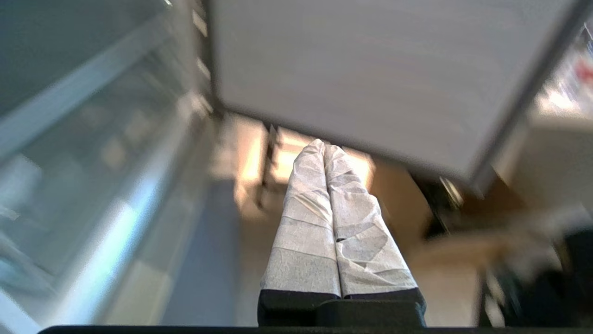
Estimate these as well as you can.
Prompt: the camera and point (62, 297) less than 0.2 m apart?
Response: nope

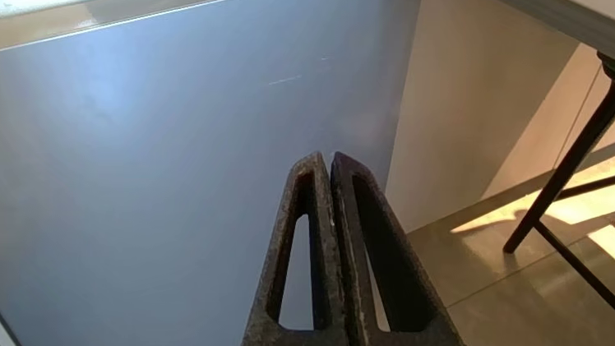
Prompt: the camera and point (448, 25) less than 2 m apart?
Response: yep

